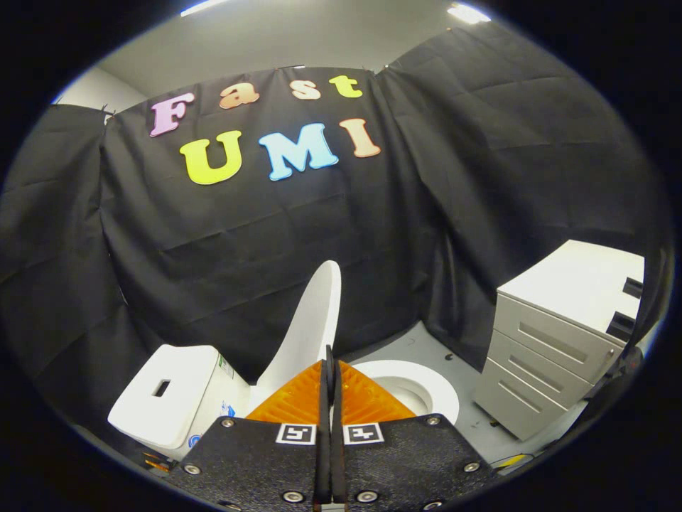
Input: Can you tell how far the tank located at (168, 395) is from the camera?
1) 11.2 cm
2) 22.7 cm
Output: 2)
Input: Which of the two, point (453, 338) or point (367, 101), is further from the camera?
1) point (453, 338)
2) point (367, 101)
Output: 2)
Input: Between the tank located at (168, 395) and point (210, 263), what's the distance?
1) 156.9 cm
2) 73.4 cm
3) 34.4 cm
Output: 2)
